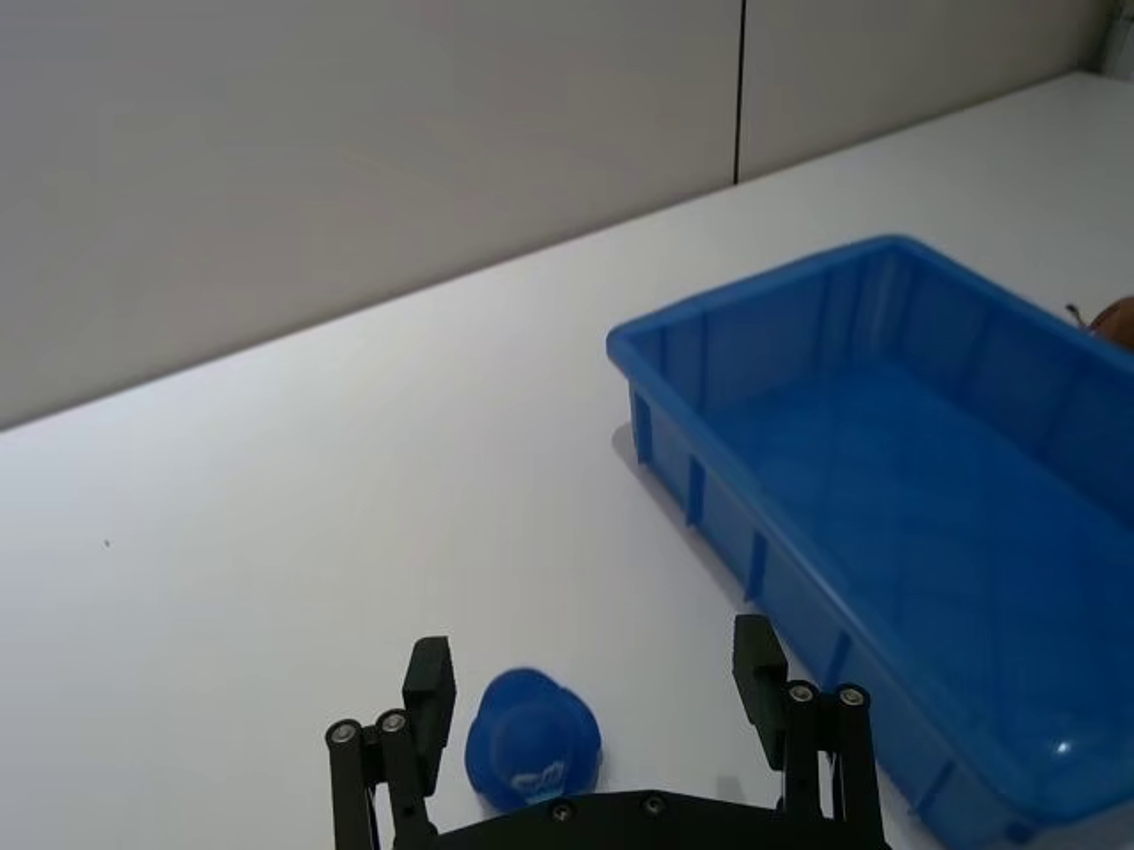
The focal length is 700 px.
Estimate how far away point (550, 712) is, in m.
0.232
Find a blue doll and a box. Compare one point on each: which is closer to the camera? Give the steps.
Blue doll: pixel (528, 746), depth ≈ 22.3 cm
Box: pixel (780, 289), depth ≈ 34.7 cm
Comparison: 22.3 < 34.7
Answer: blue doll
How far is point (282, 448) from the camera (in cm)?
39.5
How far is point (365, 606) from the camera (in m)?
0.312
